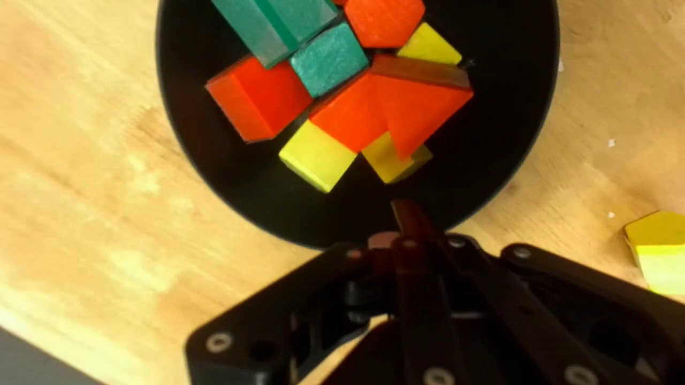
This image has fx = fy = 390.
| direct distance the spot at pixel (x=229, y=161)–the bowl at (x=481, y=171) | 0.127 m |
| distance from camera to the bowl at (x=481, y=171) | 0.194 m |
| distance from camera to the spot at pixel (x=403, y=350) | 0.074 m |
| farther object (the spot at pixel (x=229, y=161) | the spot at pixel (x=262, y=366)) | the spot at pixel (x=229, y=161) |
